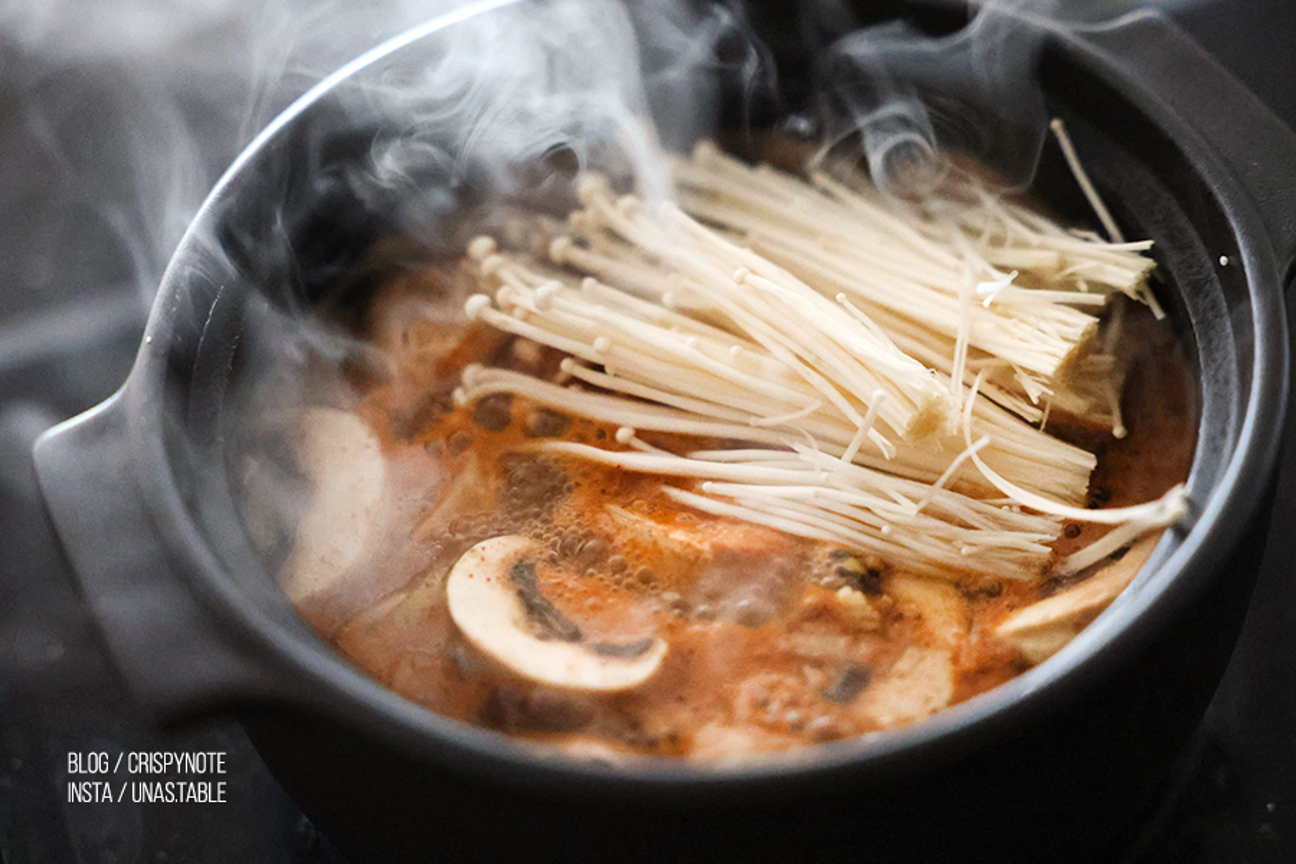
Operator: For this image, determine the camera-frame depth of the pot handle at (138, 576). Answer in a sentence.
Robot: It's roughly 281mm from the lens.
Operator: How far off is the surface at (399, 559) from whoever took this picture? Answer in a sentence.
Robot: I'd say 331mm.
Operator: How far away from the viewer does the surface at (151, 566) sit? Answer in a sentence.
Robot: That's 282mm.
